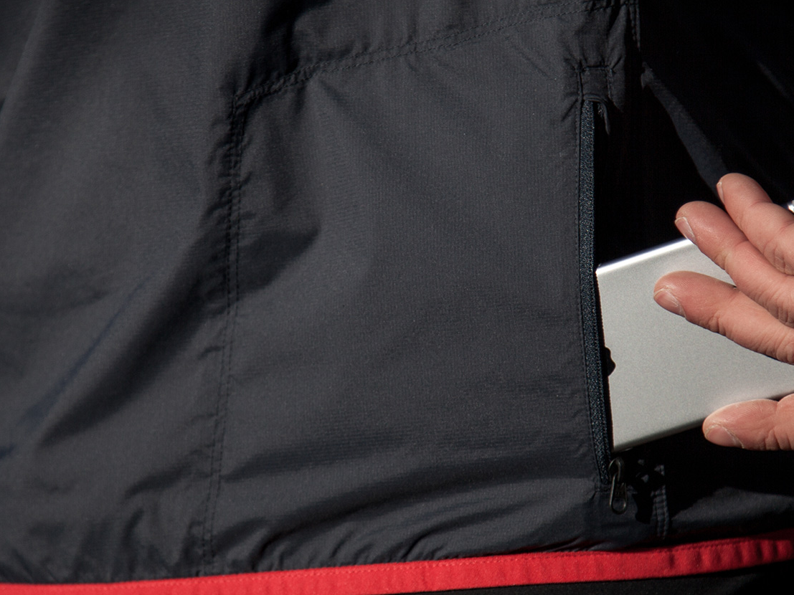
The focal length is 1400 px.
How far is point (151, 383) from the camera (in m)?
0.610
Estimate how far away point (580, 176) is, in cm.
55.4
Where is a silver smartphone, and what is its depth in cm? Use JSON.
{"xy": [678, 352], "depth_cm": 58.6}
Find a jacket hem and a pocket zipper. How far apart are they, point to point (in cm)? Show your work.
Jacket hem: pixel (407, 577), depth ≈ 57.7 cm
Pocket zipper: pixel (590, 309), depth ≈ 55.6 cm
Difference in the image plane ≈ 13.3 cm
Depth difference = 57.7 − 55.6 = 2.1 cm
Distance = √(difference in the image plane² + depth difference²) = √(13.3² + 2.1²) = 13.5 cm
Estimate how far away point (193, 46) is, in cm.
59.7
